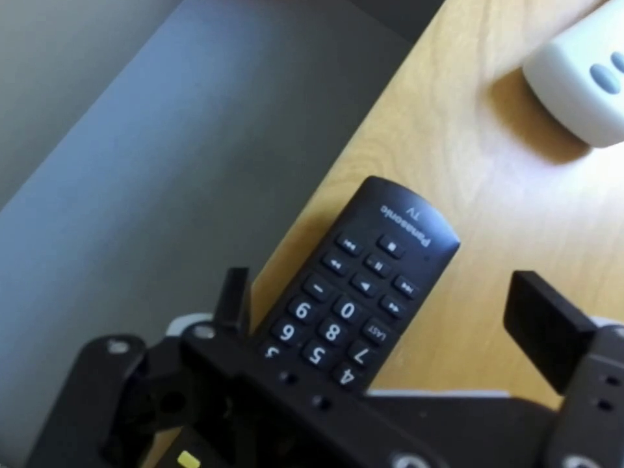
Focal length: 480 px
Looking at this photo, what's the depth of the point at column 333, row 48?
Roughly 0.487 m from the viewpoint.
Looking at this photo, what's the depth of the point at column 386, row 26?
Roughly 0.500 m from the viewpoint.
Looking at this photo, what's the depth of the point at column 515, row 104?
Roughly 0.252 m from the viewpoint.
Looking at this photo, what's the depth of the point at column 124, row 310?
Roughly 0.414 m from the viewpoint.
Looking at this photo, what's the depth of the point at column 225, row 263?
Roughly 0.437 m from the viewpoint.
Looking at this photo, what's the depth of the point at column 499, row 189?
Roughly 0.242 m from the viewpoint.
